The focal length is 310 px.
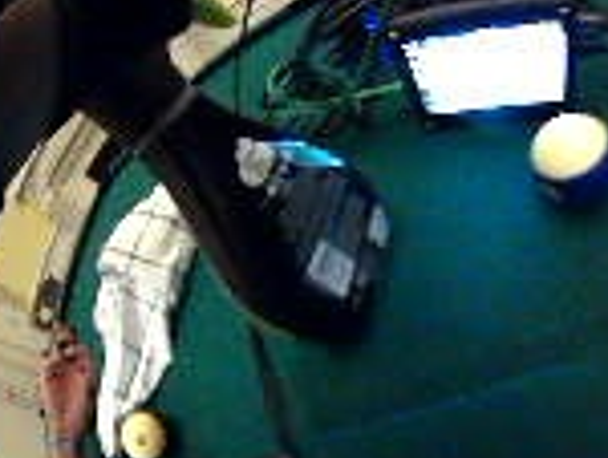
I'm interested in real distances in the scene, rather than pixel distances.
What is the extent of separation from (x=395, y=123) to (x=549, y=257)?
0.202 m

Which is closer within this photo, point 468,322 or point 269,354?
point 468,322

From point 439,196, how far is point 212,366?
0.266m

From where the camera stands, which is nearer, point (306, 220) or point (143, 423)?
point (306, 220)

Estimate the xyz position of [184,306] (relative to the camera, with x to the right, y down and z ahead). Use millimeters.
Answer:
(-149, 86, 368)

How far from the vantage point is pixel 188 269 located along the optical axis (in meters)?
0.392

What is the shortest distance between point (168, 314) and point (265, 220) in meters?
0.274

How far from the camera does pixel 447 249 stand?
19.7 centimetres

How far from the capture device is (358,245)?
0.194 metres

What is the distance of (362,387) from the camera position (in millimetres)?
186

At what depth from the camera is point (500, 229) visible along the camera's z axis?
0.179 metres

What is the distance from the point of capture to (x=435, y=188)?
0.752ft

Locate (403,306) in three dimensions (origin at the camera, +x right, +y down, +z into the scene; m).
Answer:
(0.066, 0.052, 0.196)

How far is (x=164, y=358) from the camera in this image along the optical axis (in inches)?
13.36

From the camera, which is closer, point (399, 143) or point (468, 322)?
point (468, 322)

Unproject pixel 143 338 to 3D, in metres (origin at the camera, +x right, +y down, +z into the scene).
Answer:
(-0.207, 0.123, 0.359)

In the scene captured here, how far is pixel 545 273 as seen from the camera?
14.6cm

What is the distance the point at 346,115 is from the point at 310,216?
0.211 m

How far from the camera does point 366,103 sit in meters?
0.329

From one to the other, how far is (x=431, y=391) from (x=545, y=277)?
10.2 centimetres

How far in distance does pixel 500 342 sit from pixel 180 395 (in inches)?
12.77
